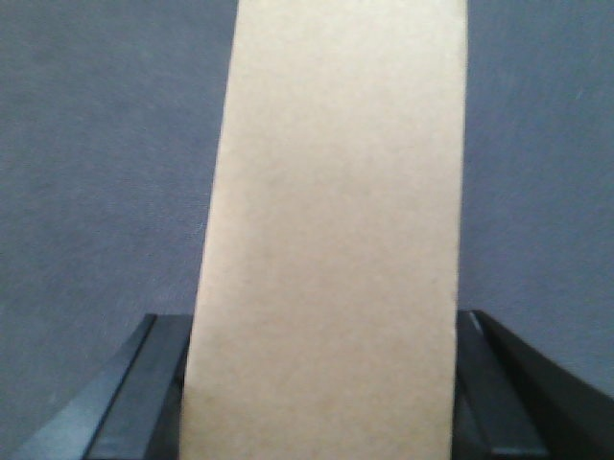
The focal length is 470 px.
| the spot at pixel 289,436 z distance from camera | 3.2 inches |
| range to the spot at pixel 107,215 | 13.6 inches |
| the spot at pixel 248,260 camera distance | 3.4 inches |
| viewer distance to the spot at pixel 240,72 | 3.7 inches |
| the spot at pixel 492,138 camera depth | 14.1 inches |
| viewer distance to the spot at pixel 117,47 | 15.1 inches |
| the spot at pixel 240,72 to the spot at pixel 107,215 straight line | 11.3 inches |
